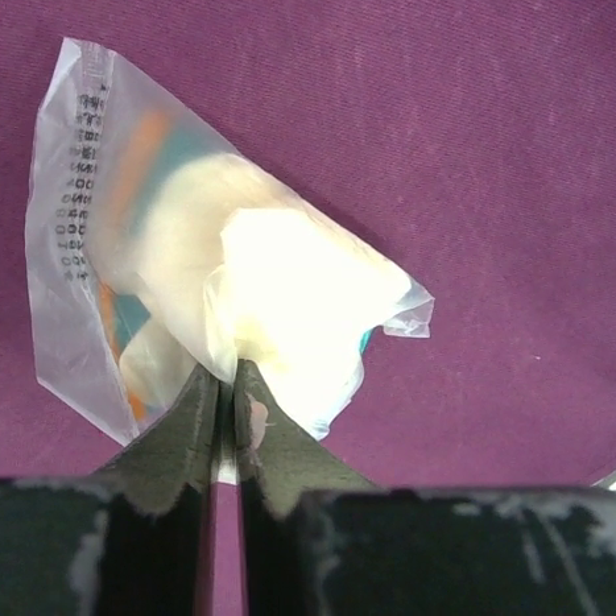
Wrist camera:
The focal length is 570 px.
gap between jaw tips and the cloth near (530, 128) (cm)?
10.0
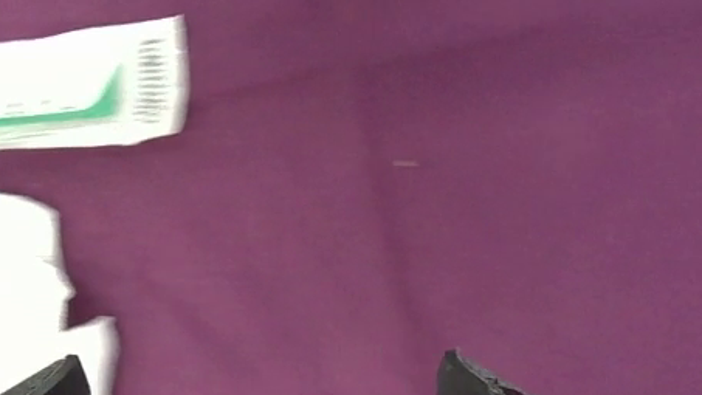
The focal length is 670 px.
gap between jaw tips and the white packet near (81, 89) (cm)?
19.7
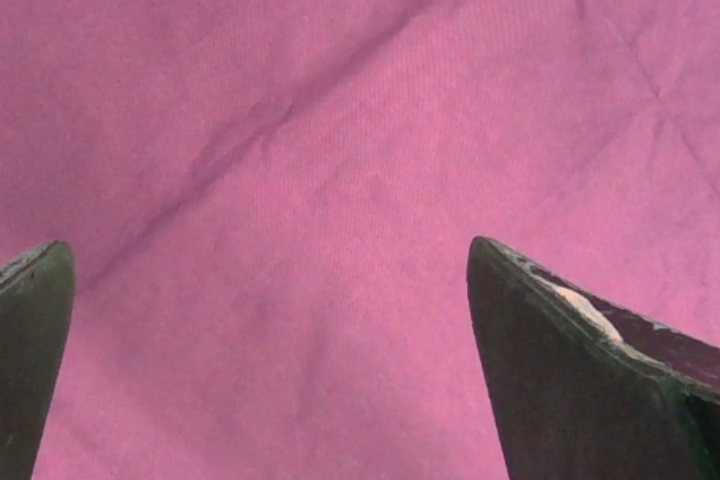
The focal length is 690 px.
gap between jaw tips and the cloth near (248, 41) (cm)?
15.5
